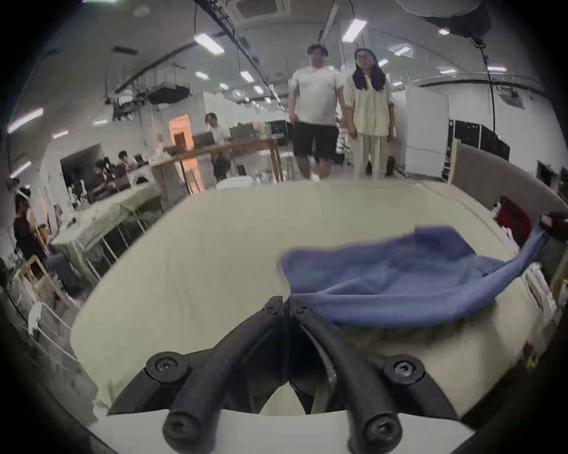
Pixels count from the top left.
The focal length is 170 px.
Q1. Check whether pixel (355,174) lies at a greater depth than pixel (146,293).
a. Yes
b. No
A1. a.

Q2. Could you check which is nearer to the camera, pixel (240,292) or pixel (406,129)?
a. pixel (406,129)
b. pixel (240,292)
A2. b.

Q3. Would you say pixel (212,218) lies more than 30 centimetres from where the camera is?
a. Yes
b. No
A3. a.

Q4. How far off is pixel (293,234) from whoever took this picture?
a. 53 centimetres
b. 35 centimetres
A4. a.

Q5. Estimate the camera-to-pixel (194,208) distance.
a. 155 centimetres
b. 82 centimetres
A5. b.

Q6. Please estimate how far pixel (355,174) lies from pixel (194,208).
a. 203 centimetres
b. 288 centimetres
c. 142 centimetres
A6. c.

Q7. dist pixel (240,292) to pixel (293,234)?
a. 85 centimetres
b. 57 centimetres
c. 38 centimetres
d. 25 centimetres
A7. d.

